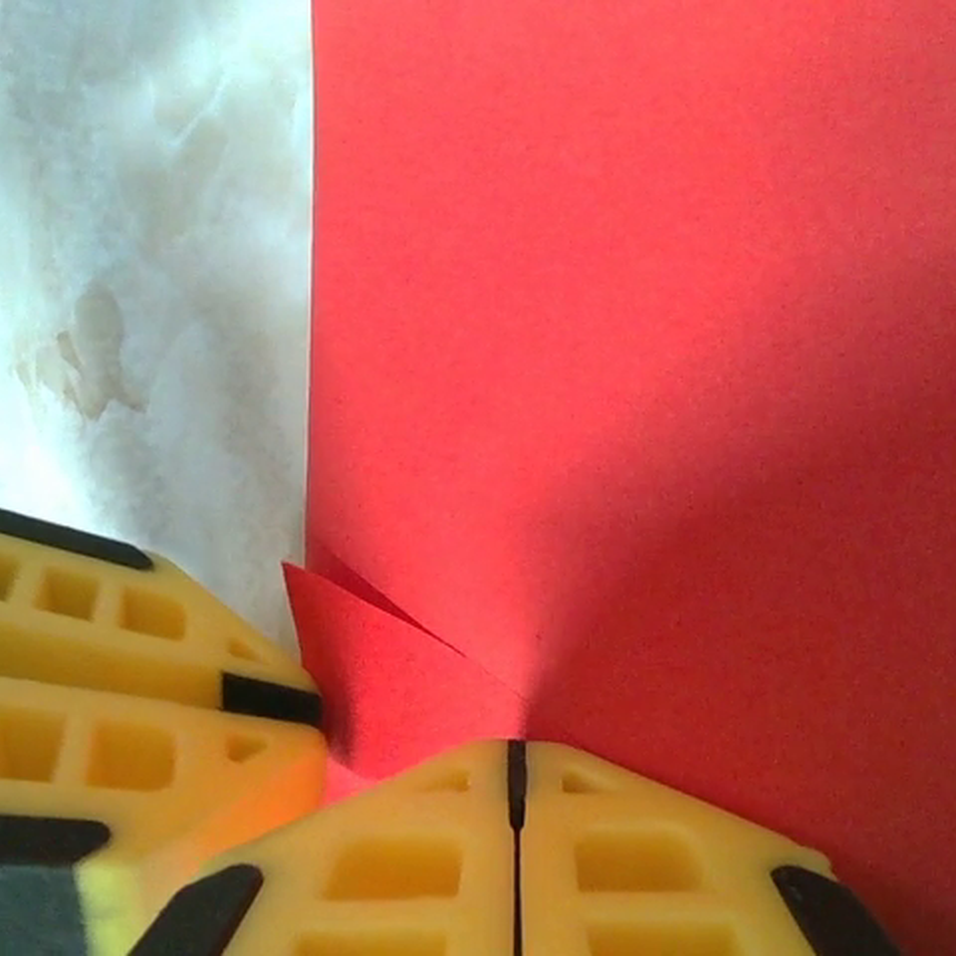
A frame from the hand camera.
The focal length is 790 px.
[request] What vertical correction in the tool frame aligns the tool tip with the red paper seen at column 731, row 393? Roughly is fine. Tell me briefly.
[reply] A correction of 51 mm up.
[request] is the red paper seen at column 731, row 393 on the gripper's right side
Return a boolean.
[reply] True
[request] What is the depth value of the red paper seen at column 731, row 393? Roughly is fine. Tell me briefly.
[reply] 66 mm from the camera.
